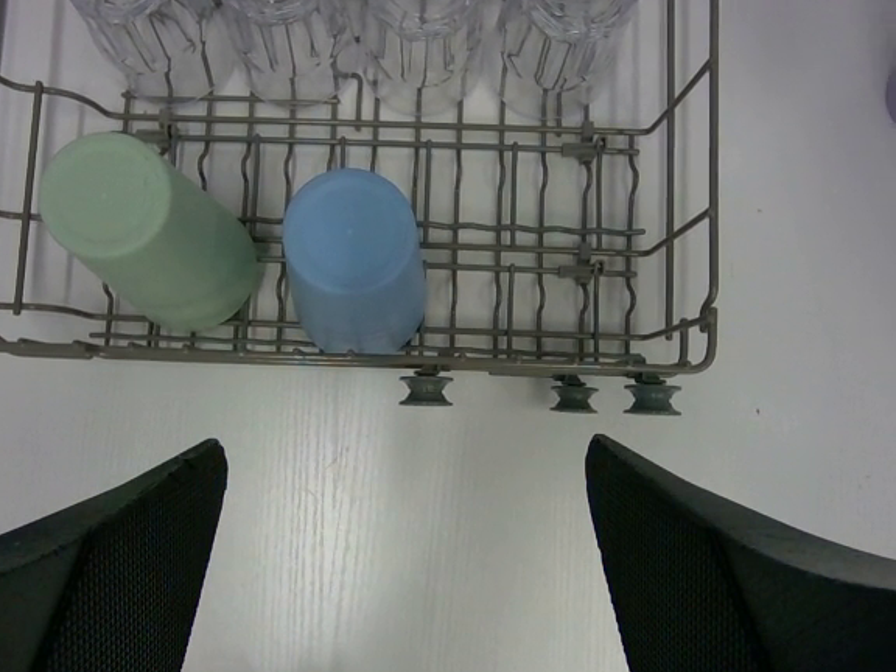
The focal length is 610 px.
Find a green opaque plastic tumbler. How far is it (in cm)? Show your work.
Position in the image: (168, 248)
Edges: (107, 282), (189, 180)
Size in the image = sqrt((189 - 107)**2 + (282 - 180)**2) = 131 px
True size ~ 6.4 cm
Depth = focal length * true size / size in the image = 610 * 6.4 / 131 = 29.8 cm
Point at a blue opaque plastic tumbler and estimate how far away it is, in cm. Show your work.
Position in the image: (352, 232)
Edges: (288, 273), (420, 252)
Size in the image = sqrt((420 - 288)**2 + (273 - 252)**2) = 134 px
True size ~ 6.0 cm
Depth = focal length * true size / size in the image = 610 * 6.0 / 134 = 27.3 cm
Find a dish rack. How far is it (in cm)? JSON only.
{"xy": [570, 231], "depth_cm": 40.5}
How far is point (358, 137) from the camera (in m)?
0.418
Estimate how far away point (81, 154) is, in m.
0.274
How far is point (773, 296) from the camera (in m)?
0.408
